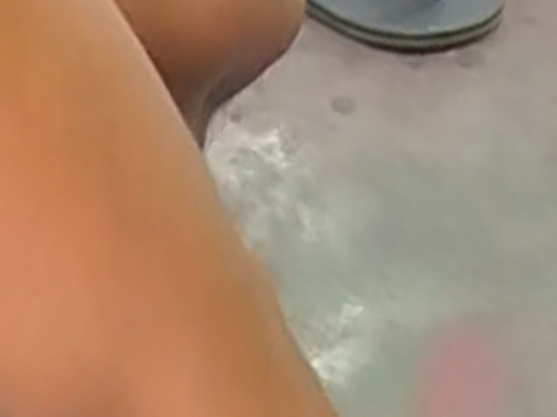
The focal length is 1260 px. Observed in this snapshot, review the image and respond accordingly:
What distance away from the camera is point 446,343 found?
76.6cm

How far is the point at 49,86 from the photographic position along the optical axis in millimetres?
276

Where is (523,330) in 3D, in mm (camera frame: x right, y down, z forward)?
(150, 75, 771)

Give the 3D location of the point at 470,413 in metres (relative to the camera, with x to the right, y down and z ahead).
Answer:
(0.111, 0.119, 0.729)

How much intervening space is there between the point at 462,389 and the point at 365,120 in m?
0.231

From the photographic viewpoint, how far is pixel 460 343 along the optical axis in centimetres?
76.6

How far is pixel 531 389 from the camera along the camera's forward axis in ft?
2.436

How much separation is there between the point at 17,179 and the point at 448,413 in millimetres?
498

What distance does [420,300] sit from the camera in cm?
78.7

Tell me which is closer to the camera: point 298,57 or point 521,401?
point 521,401

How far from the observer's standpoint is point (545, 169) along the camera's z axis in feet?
2.789

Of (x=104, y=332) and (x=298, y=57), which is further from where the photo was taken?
(x=298, y=57)

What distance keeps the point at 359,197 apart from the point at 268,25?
41.5cm

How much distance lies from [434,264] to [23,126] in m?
0.560

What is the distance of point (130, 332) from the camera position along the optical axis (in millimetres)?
294

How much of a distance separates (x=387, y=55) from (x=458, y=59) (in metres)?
0.054

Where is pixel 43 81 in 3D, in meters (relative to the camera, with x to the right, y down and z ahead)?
(-0.051, -0.028, 0.275)

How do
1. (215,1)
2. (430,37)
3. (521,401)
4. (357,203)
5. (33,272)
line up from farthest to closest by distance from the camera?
(430,37)
(357,203)
(521,401)
(215,1)
(33,272)

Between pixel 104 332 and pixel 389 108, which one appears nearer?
pixel 104 332

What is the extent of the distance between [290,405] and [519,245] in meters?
0.518

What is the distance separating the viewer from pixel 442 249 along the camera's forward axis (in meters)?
0.814

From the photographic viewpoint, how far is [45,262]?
0.918 feet

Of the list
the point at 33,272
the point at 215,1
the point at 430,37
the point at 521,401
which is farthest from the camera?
the point at 430,37
